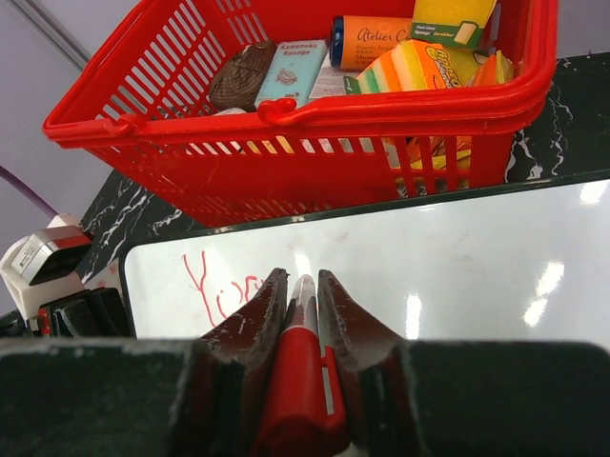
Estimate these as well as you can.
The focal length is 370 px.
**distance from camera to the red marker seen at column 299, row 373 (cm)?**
Roughly 7.6 cm.

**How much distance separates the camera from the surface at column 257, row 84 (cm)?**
48.2 cm or so.

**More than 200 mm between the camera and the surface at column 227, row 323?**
No.

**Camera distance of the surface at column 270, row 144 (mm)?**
I'd estimate 297 mm.

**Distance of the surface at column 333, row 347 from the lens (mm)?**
Around 83 mm.

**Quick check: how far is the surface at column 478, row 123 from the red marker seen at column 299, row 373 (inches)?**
Best guess: 6.6 in.

